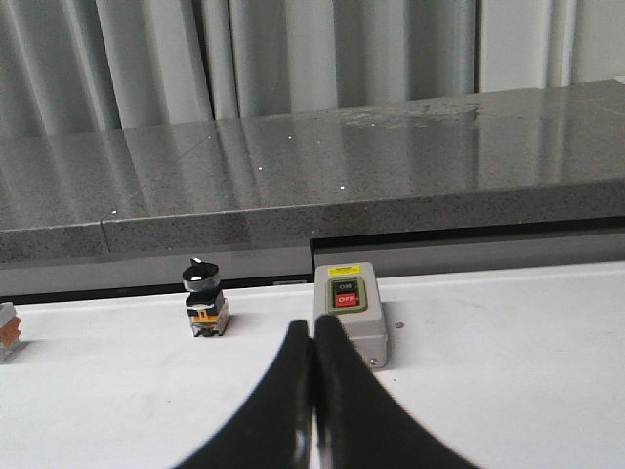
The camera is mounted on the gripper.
I'd like the distance from the camera to the grey switch box at (351, 308).
Options: 701 millimeters | 392 millimeters | 219 millimeters
-> 392 millimeters
In terms of distance from the camera, by what margin does the surface at (97, 136) exceed the surface at (253, 356)?
Options: 1305 millimeters | 2752 millimeters | 619 millimeters | 294 millimeters
-> 619 millimeters
How far do you reckon the grey switch box at (351, 308) is from the surface at (38, 45)?
Options: 475 millimeters | 1530 millimeters | 1036 millimeters | 701 millimeters
-> 1036 millimeters
Which object has the greater depth, the surface at (38, 45) or the surface at (289, 366)?
Options: the surface at (38, 45) | the surface at (289, 366)
-> the surface at (38, 45)
Is the surface at (260, 90) further away from the camera than the surface at (332, 366)?
Options: Yes | No
-> Yes
